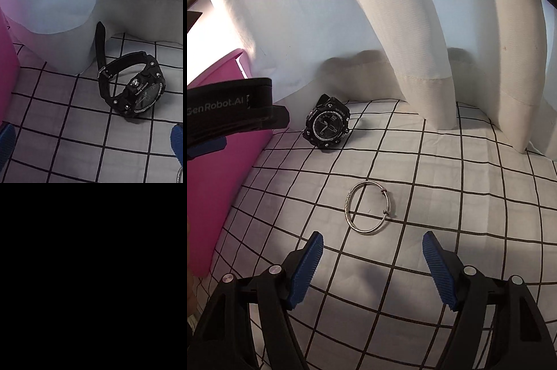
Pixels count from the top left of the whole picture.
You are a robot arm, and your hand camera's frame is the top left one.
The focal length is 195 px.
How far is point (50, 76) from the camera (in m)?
0.239
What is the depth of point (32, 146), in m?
0.189
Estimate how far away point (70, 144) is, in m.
0.190
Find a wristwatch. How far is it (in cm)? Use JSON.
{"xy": [131, 88], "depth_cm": 17.0}
